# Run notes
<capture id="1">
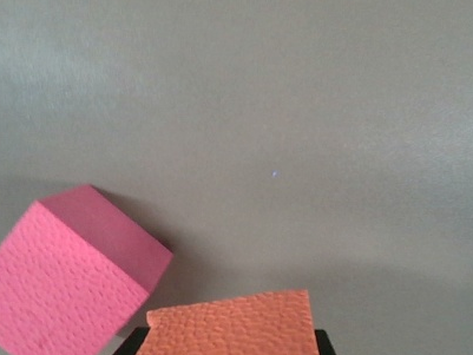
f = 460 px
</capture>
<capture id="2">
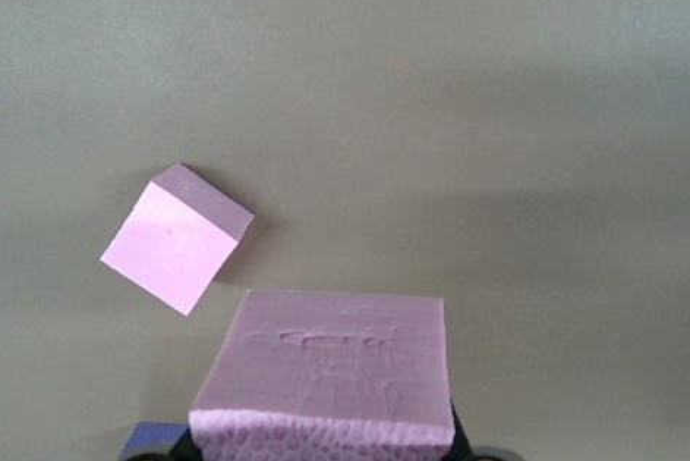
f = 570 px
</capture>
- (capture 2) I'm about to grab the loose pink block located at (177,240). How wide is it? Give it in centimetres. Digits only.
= 6.1
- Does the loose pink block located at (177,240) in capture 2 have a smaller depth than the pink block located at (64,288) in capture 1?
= No
